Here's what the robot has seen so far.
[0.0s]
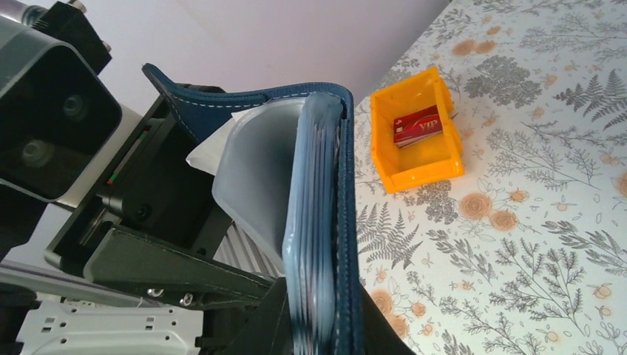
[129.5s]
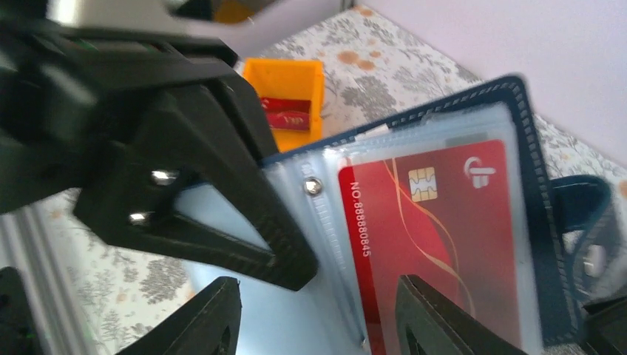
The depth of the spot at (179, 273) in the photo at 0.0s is 12 cm.
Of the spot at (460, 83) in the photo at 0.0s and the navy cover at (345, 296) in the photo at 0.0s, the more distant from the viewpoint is the spot at (460, 83) in the photo at 0.0s.
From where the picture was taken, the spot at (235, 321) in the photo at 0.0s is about 45 cm away.
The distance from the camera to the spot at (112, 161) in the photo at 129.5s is 10 cm.
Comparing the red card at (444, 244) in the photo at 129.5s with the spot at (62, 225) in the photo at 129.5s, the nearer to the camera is the red card at (444, 244) in the photo at 129.5s.
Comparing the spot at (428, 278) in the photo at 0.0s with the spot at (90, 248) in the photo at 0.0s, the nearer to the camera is the spot at (90, 248) in the photo at 0.0s.
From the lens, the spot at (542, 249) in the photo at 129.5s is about 11 cm away.
